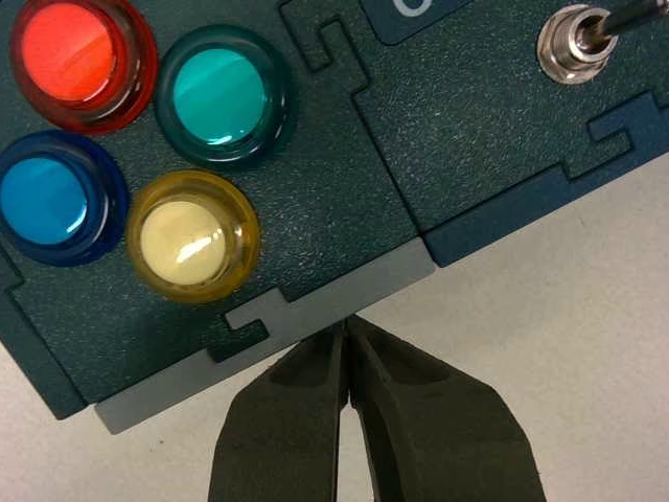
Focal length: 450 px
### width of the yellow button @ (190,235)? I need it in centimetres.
3.2

